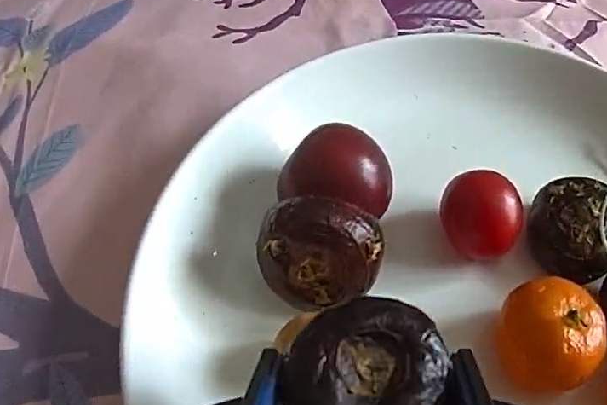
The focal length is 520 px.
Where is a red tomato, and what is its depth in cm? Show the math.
Position in the image: (480, 213)
Edge pixels: (481, 169), (481, 261)
Apparent size = 261 - 169 = 92 px
True size ≈ 3.2 cm
Distance from the camera = focal length · true size / apparent size = 520 · 3.2 / 92 = 18.1 cm
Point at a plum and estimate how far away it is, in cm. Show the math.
Position in the image: (336, 169)
Edge pixels: (290, 157), (392, 178)
Apparent size = √((392 - 290)² + (178 - 157)²) = 104 px
True size ≈ 3.6 cm
Distance from the camera = focal length · true size / apparent size = 520 · 3.6 / 104 = 18.0 cm
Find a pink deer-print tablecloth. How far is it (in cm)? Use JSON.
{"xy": [23, 164], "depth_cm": 21.5}
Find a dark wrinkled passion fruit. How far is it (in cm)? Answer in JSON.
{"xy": [364, 383], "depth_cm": 10.8}
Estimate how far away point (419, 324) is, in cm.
11.6
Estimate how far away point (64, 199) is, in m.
0.206
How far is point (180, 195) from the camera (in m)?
0.171
